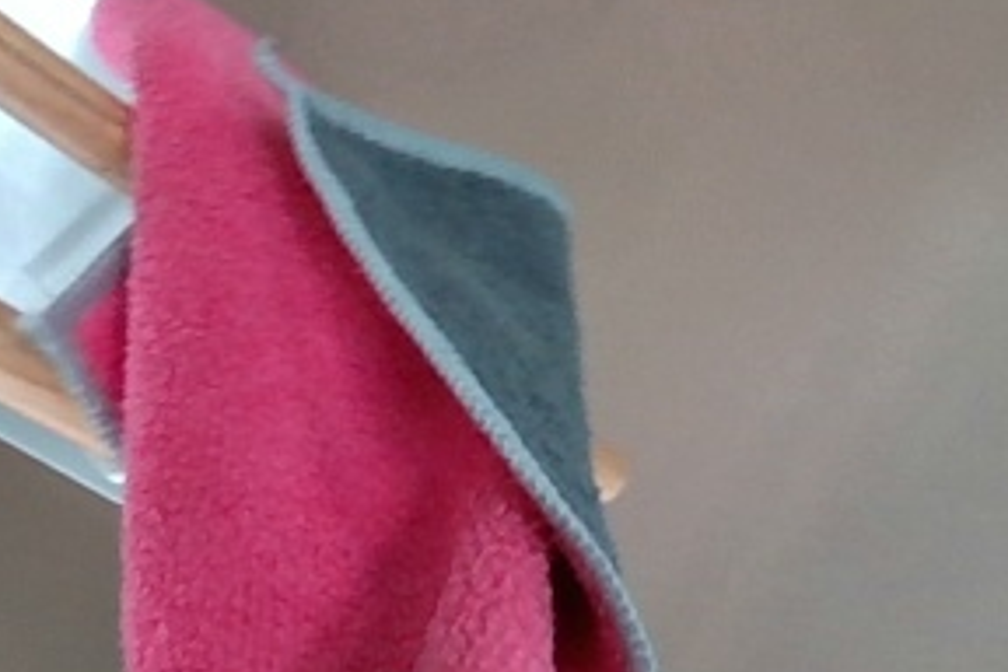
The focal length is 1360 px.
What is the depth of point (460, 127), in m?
0.40
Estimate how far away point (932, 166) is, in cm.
50.1
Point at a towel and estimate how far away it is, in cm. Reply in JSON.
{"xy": [337, 330], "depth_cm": 19.6}
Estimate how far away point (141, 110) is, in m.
0.23
